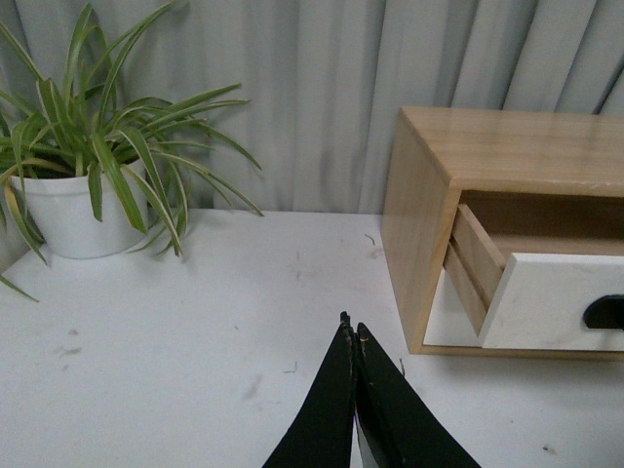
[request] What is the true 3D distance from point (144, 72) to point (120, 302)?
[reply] Approximately 33.7 cm.
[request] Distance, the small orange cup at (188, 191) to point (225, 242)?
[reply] The camera can't see the small orange cup from here.
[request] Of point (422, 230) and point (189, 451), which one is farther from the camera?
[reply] My answer is point (422, 230).
